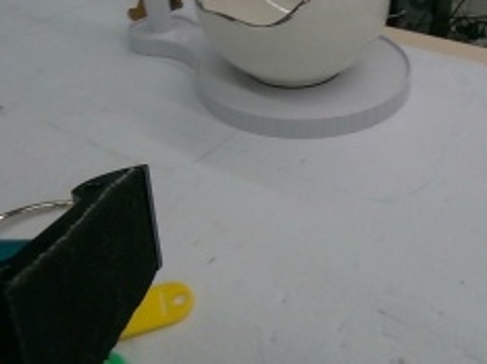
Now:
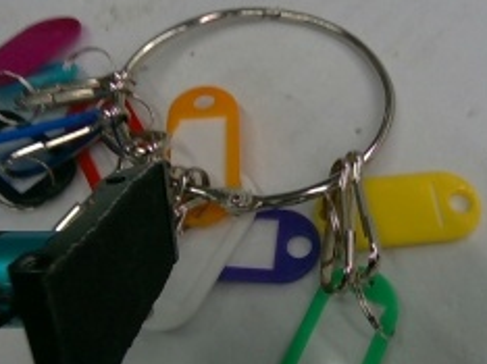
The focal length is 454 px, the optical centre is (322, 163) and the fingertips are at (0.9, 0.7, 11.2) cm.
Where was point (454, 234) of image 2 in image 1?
[174, 318]
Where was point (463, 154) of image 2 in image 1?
[187, 269]
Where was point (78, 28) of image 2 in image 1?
out of view
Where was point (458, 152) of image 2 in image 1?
[184, 269]
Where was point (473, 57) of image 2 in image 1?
[201, 208]
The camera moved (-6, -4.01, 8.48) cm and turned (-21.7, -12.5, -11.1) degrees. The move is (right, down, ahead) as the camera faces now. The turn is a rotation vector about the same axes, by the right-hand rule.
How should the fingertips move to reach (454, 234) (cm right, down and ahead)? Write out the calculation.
Same point in image 1: (174, 318)
Lens distortion: small
With the camera's turn undone = (174, 318) rotated by (21.7, 12.5, 11.1) degrees = (274, 119)
Disparity in x = 274 - 454 = -180 px
Pixels from centre = 274 - 322 = -48 px
Depth = (focal length * move right - pixels from centre * move ahead) / disparity = (454 * (-6) - (-48) * 8.48) / (-180) = (-2724 - (-407.04)) / (-180) = -2316.96 / (-180) = 12.9 cm
Right of the camera = (x - centre x) * depth / focal length = (454 - 322) * 12.9 / 454 = 3.8 cm
Down from the camera = (y - centre y) * depth / focal length = (234 - 163) * 12.9 / 454 = 2.0 cm
Offset = (right, down, depth) - fingertips = (3.8, 2.0, 12.9) - (0.9, 0.7, 11.2) = (2.9, 1.3, 1.7) cm
Between the fingers? maybe
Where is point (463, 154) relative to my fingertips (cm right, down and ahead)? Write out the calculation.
Same point in image 1: (187, 269)
Lens distortion: small
With the camera's turn undone = (187, 269) rotated by (21.7, 12.5, 11.1) degrees = (290, 77)
Disparity in x = 290 - 463 = -173 px
Pixels from centre = 290 - 322 = -32 px
Depth = (focal length * move right - pixels from centre * move ahead) / disparity = (454 * (-6) - (-32) * 8.48) / (-173) = (-2724 - (-271.36)) / (-173) = -2452.64 / (-173) = 14.2 cm
Right of the camera = (x - centre x) * depth / focal length = (463 - 322) * 14.2 / 454 = 4.4 cm
Down from the camera = (y - centre y) * depth / focal length = (154 - 163) * 14.2 / 454 = -0.3 cm
Offset = (right, down, depth) - fingertips = (4.4, -0.3, 14.2) - (0.9, 0.7, 11.2) = (3.5, -1.0, 3.0) cm
Between the fingers? no
